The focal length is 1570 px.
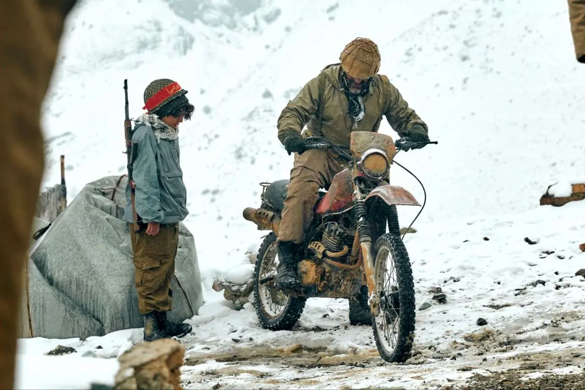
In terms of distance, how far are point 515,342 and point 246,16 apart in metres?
47.4

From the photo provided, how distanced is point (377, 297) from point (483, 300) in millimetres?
3685

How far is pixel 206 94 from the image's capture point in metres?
47.3

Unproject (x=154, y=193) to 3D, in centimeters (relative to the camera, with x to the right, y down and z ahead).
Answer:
(-114, -1, 1292)

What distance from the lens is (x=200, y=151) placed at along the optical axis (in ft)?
129

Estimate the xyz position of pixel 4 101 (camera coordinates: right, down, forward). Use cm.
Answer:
(-41, -13, 225)

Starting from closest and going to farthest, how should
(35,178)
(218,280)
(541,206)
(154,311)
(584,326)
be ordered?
(35,178) → (584,326) → (154,311) → (218,280) → (541,206)

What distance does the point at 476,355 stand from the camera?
10.2 metres

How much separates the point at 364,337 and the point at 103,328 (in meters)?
2.37

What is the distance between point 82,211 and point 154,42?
39018mm

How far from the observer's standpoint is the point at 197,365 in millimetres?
10844

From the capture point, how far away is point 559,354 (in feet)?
30.9

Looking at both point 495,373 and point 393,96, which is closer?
point 495,373

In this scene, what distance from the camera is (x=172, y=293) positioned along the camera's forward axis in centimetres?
1417

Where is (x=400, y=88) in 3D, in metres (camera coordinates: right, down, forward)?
(2.69, -2.64, 39.03)

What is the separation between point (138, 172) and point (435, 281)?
4.10 m

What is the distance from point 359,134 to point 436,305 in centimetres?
308

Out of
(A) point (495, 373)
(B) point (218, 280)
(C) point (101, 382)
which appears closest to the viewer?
(C) point (101, 382)

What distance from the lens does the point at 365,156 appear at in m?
11.2

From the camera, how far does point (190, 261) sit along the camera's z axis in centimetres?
1515

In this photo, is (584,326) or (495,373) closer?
(495,373)

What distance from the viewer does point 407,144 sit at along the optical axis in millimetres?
11781

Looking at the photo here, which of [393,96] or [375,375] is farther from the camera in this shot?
[393,96]
